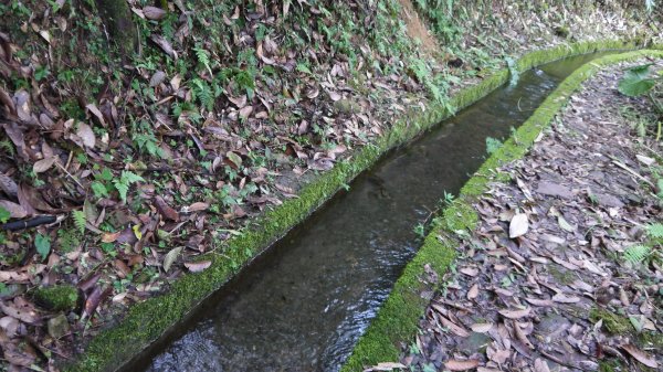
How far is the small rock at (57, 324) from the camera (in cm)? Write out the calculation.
Edge pixels: (58, 314), (58, 338)
True size ≈ 14.3 cm
Size in the image = 338 − 314 = 24 px
Focal length ≈ 430 px
Depth = focal length × true size ÷ size in the image = 430 × 14.3 ÷ 24 = 256.2 cm
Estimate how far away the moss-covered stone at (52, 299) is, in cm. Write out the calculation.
Edge pixels: (32, 298), (78, 298)
True size ≈ 27.5 cm
Size in the image = 78 − 32 = 46 px
Depth = focal length × true size ÷ size in the image = 430 × 27.5 ÷ 46 = 257.1 cm
